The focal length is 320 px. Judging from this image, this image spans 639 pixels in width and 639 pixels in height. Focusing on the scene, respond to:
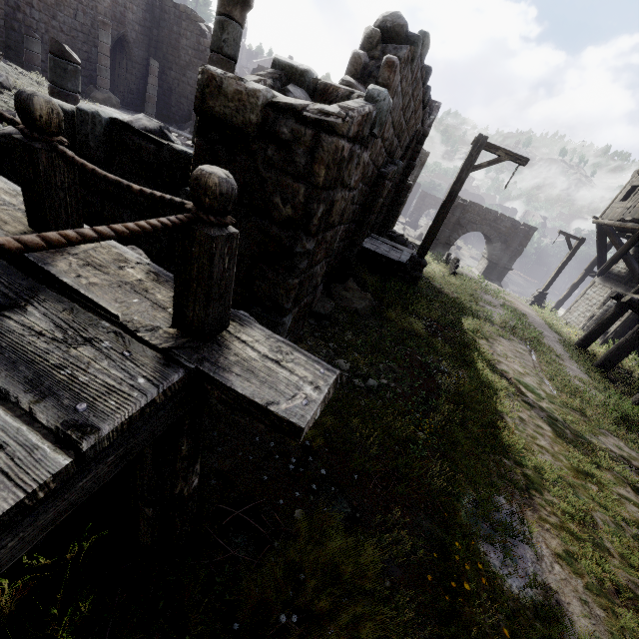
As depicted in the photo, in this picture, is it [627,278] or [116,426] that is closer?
[116,426]

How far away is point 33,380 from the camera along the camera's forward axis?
3.87 feet

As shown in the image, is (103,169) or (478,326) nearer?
(103,169)

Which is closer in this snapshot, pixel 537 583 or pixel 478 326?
pixel 537 583

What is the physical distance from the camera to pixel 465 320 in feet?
32.2

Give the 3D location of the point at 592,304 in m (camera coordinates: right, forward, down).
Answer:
(15.93, 18.64, -0.90)

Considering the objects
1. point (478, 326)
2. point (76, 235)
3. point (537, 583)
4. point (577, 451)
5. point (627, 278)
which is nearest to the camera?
point (76, 235)

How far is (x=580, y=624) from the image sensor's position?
2.83 m

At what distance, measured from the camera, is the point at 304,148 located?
2.76 m

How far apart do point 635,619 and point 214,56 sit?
9.28 meters

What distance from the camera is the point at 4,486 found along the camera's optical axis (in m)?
0.89

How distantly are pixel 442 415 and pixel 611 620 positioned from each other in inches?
98.6

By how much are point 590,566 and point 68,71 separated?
11.5m

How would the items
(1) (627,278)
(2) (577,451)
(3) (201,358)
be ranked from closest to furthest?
(3) (201,358) < (2) (577,451) < (1) (627,278)

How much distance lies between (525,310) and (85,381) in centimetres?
1842

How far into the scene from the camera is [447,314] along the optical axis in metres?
9.84

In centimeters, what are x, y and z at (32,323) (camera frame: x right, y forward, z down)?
(-126, 140, 2)

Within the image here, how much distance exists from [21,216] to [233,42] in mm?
5510

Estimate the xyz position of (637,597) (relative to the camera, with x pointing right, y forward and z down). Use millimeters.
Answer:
(3307, 3322, 2891)

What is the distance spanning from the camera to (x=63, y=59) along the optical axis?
20.9ft

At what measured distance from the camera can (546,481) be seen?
4406mm

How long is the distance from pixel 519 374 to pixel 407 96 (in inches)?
262

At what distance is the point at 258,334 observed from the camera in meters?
1.81
